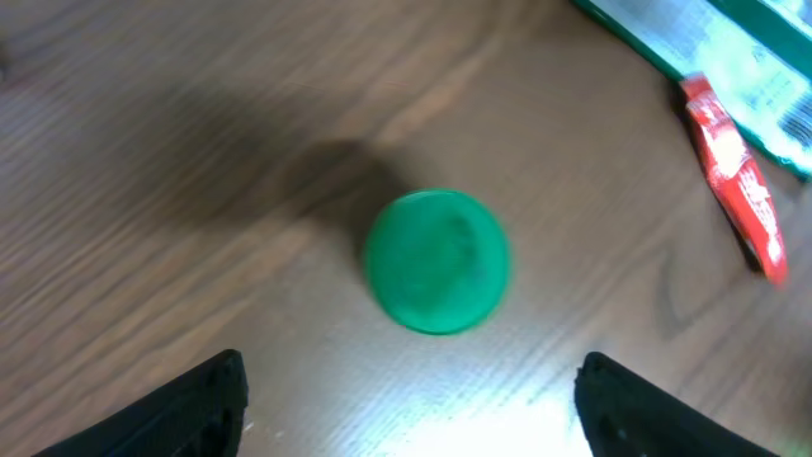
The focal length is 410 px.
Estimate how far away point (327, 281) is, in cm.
25.6
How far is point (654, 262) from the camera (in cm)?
28.4
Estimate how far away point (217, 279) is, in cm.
24.8
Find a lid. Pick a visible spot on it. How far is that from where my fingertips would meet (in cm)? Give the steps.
Where the fingertips would meet: at (404, 374), depth: about 9.5 cm
Lid: at (437, 259), depth: about 17.5 cm
Forward = object depth - fingertip depth = 17.5 - 9.5 = 8.0 cm
Right of the fingertips: about 1.3 cm
Down from the fingertips: about -2.1 cm
Straight-line distance = sqrt(forward^2 + right^2 + down^2) = sqrt(8.0^2 + 1.3^2 + (-2.1)^2) = 8.4 cm
